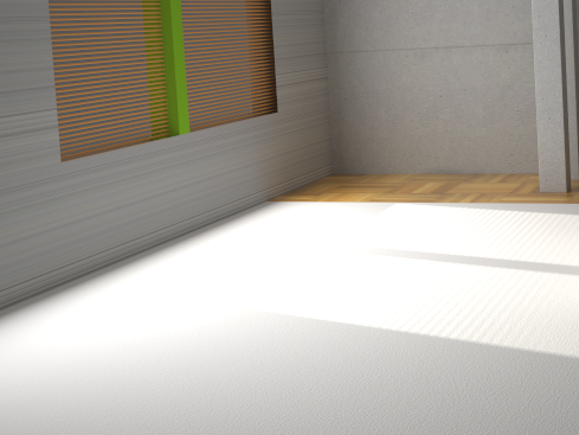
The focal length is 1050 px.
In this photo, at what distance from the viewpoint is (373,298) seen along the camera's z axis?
5.14m

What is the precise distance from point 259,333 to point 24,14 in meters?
2.17

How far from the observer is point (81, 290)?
5.73m

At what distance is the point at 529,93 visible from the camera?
8.55m

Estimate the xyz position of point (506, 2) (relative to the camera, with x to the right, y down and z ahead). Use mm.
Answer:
(1798, -1774, 8476)

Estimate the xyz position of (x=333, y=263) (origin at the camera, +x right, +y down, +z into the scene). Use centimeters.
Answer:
(25, 26, 593)

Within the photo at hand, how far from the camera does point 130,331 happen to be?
193 inches

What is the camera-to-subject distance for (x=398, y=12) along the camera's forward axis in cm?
888

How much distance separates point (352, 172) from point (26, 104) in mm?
4245

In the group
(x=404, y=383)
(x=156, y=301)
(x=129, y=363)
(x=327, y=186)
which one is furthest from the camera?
(x=327, y=186)

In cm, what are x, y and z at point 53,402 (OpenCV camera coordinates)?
(-87, 67, 404)

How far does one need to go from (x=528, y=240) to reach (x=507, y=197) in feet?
4.95

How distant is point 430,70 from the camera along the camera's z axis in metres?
8.86

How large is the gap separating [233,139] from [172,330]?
9.88 ft

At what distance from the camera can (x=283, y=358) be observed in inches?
170

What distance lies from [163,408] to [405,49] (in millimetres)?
5657

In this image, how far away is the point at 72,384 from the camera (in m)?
4.22

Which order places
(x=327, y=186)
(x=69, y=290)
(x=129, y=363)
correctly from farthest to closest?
(x=327, y=186) > (x=69, y=290) > (x=129, y=363)

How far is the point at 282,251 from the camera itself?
249 inches

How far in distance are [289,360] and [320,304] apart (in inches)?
33.2

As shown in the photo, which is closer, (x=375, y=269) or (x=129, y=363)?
(x=129, y=363)

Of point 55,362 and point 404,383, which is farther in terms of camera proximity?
point 55,362

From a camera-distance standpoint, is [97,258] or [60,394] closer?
[60,394]
